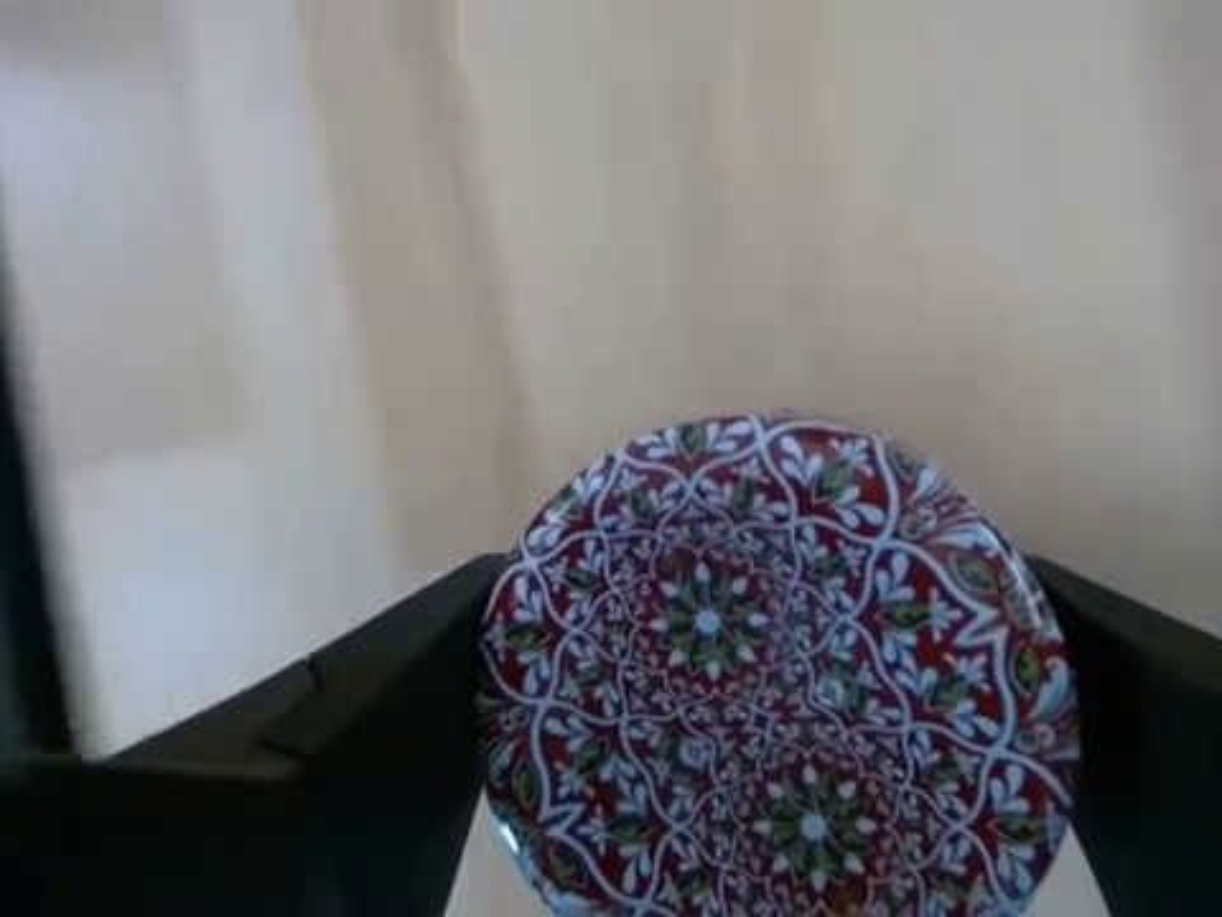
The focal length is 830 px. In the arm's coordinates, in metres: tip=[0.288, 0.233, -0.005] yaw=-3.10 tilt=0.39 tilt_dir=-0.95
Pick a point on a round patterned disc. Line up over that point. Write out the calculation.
Round patterned disc: at (780, 699)
Spot straight below the gripper: (769, 594)
Error right in the picture ≈ 0.005 m
Error up in the picture ≈ -0.003 m
Picture right, in the arm's axes = (cos(yaw), sin(yaw)) = (cos(-3.10), sin(-3.10)) = (-0.999, -0.042)
Picture up, in the arm's axes = (-sin(yaw), cos(yaw)) = (0.042, -0.999)
Move = error right × picture right + error up × picture up = 0.005 × (-0.999, -0.042) + (-0.003) × (0.042, -0.999) = (-0.005, 0.003) m
Goal = tip + move = (0.288, 0.233) + (-0.005, 0.003) = (0.283, 0.236) m
Distance to move = √((-0.005)² + 0.003²) = 0.006 m
Lined up already (within 0.02 m)? 0.006 < 0.02, so yes
